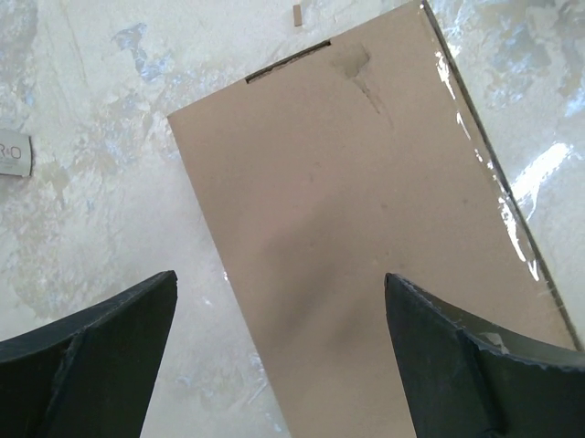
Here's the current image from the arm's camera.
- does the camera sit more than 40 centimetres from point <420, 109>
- Nope
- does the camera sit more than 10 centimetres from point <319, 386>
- Yep
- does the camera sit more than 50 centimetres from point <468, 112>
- Nope
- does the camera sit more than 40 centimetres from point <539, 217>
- Nope
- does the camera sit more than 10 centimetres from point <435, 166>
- Yep
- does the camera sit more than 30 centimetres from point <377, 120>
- Nope
